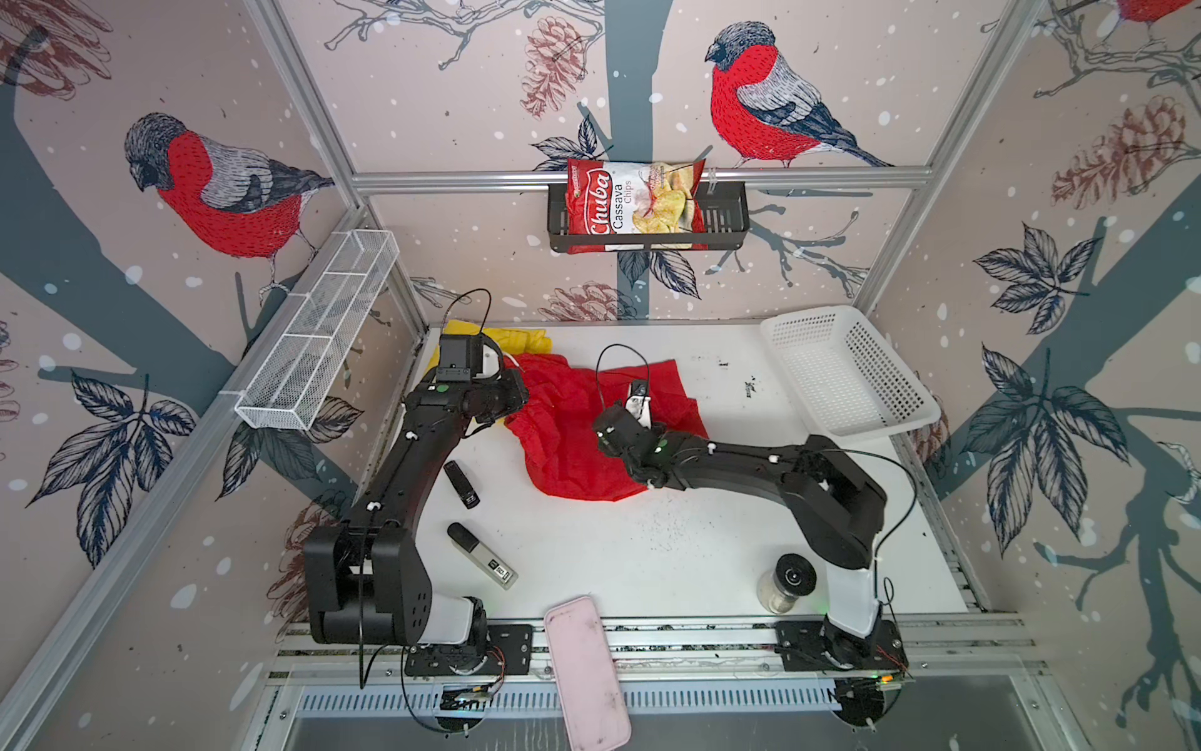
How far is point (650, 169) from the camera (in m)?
0.884
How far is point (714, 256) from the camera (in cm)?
116.9
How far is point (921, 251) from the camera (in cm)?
102.6
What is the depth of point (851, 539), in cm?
48.6
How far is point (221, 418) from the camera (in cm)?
61.6
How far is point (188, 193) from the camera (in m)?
0.620
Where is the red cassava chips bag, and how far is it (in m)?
(603, 196), 0.908 m
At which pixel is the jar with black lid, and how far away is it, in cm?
(793, 576), 71.3 cm
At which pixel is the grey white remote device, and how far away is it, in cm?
(499, 570), 79.8 cm
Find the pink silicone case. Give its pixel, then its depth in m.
(590, 684), 0.690 m
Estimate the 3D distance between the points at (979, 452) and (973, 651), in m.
0.339
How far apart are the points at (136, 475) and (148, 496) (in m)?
0.029
